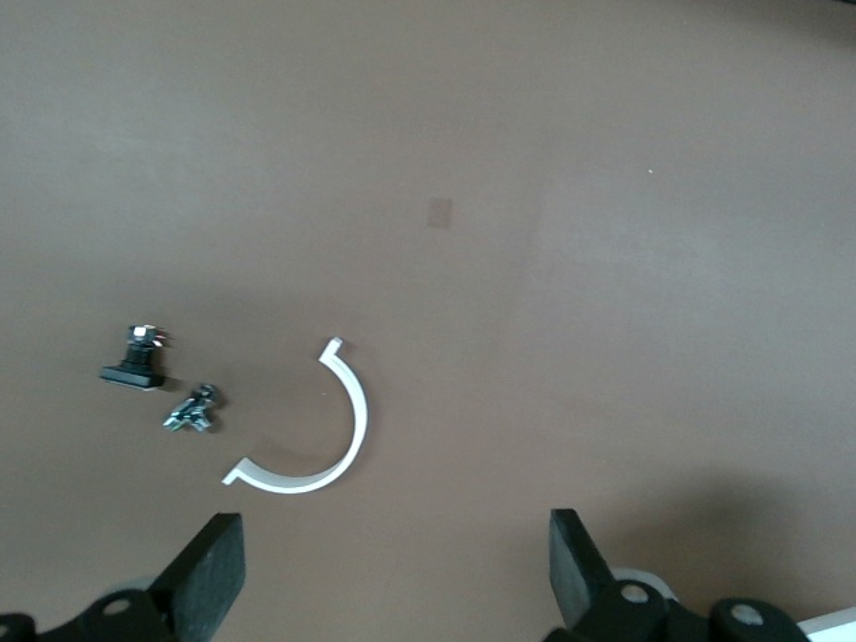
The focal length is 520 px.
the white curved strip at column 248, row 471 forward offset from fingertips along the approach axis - 0.38 m
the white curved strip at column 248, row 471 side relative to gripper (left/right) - left
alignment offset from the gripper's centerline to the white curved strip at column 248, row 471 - left 0.19 m and down 0.13 m
